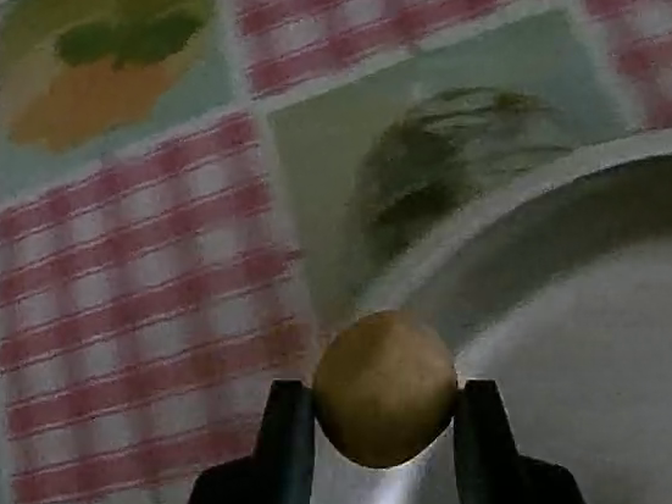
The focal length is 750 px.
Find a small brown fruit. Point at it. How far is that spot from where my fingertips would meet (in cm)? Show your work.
Where the fingertips would meet: at (381, 416), depth ≈ 12.9 cm
Small brown fruit: at (388, 383), depth ≈ 11.8 cm
Forward = object depth - fingertip depth = 11.8 - 12.9 = -1.1 cm
Right of the fingertips ≈ 0.1 cm
Down from the fingertips ≈ -0.9 cm
Total distance = √(forward² + right² + down²) = √((-1.1)² + 0.1² + (-0.9)²) = 1.4 cm
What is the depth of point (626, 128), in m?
0.232
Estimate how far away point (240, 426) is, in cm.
22.5
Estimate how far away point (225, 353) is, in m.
0.236
